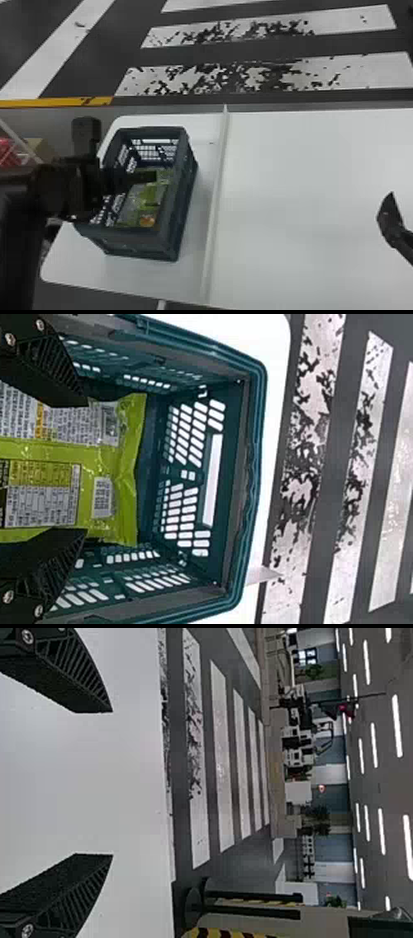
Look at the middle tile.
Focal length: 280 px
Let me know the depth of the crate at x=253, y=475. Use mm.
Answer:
About 235 mm.
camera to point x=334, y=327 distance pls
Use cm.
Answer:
About 185.0 cm.
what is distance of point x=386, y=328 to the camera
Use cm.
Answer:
About 225.2 cm.
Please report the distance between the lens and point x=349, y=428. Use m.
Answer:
About 2.090 m.
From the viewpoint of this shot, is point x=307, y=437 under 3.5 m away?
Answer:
Yes.
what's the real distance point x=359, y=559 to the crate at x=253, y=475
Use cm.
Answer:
About 261.4 cm.
